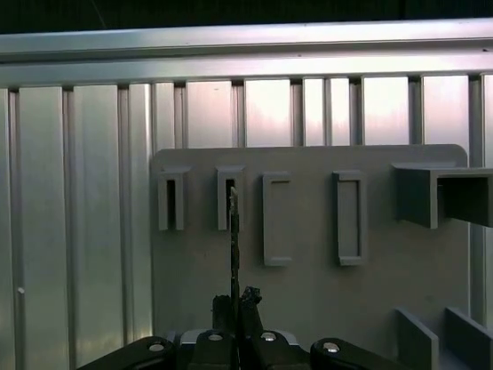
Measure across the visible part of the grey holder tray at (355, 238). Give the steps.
Actual size ≈ 21.0 cm
Opposite edges: (153, 257), (468, 257)
Apparent size = 468 - 153 = 315 px
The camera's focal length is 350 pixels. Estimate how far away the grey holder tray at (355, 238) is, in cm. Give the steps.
Depth = focal length × actual size / apparent size = 350 × 21.0 / 315 = 23.3 cm
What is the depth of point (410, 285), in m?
0.231
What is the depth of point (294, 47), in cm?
23.9
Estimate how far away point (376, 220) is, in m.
0.232
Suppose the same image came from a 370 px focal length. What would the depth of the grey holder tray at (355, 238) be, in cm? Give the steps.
Depth = focal length × actual size / apparent size = 370 × 21.0 / 315 = 24.7 cm
